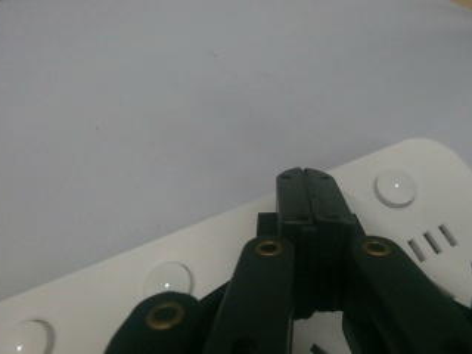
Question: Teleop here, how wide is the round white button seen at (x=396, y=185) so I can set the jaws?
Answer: 0.6 inches

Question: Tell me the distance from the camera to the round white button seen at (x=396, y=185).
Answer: 4.7 inches

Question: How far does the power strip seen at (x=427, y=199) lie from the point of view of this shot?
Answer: 4.6 inches

